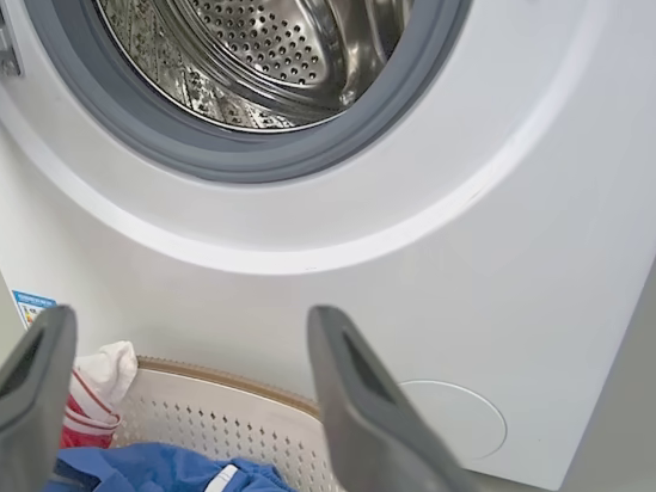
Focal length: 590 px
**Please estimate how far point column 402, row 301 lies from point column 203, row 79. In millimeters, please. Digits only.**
479

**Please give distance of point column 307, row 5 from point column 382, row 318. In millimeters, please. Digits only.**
452

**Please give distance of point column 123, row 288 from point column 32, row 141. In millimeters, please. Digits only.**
173

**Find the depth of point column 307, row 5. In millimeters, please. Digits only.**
783

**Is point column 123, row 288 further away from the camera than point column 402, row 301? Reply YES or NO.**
YES

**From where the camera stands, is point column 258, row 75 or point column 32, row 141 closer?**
point column 32, row 141

